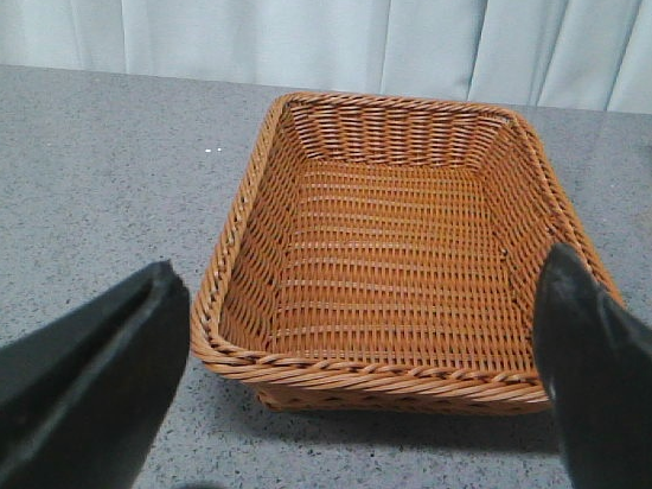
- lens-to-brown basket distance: 48 cm
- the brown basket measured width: 24 cm
